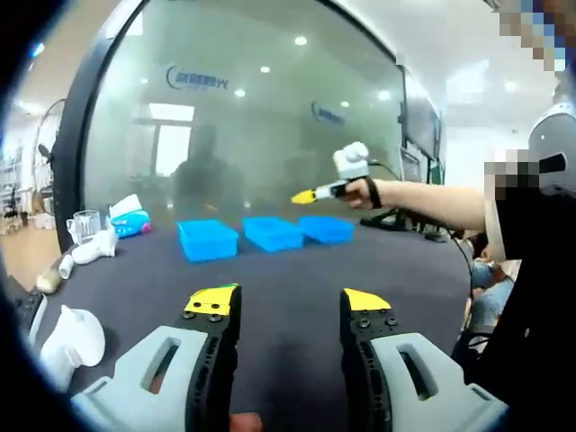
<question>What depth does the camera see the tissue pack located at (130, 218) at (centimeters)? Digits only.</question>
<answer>38.8</answer>
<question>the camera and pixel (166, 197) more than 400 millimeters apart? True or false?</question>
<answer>true</answer>
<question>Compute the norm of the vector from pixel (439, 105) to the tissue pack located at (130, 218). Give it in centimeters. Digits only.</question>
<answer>265.5</answer>
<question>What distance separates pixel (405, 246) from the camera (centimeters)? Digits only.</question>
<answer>56.4</answer>
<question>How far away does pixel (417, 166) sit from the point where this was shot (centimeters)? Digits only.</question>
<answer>93.1</answer>
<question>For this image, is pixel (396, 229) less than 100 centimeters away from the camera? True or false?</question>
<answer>true</answer>
